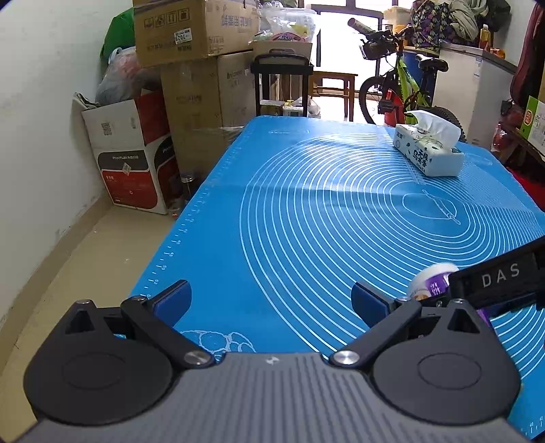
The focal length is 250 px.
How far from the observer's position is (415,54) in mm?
1529

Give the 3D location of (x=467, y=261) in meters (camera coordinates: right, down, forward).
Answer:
(0.234, 0.046, 0.240)

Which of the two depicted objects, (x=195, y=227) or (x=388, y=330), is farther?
(x=195, y=227)

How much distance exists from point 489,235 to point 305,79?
70.2cm

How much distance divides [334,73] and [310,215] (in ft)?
5.726

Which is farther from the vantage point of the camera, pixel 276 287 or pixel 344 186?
pixel 344 186

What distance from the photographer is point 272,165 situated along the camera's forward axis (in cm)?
40.9

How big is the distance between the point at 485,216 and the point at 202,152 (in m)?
0.871

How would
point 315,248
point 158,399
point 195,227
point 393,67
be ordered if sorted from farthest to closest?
point 393,67, point 195,227, point 315,248, point 158,399

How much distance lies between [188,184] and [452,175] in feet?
2.924

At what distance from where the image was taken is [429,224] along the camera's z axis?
293 millimetres

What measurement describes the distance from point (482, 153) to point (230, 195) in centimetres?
66.1

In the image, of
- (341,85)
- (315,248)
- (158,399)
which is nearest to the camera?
(158,399)

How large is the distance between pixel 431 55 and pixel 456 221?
1907 mm

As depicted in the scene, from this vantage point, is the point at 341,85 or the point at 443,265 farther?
the point at 341,85

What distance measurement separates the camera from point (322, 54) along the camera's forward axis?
2492 millimetres

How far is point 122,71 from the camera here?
724 mm

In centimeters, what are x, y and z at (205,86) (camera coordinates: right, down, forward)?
(-22.1, -44.0, 71.3)

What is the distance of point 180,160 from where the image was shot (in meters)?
0.941

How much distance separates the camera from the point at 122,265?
827mm

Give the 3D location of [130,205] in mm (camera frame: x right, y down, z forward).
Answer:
(-679, -83, 1068)

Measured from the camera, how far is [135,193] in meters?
1.001

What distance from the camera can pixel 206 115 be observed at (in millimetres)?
782
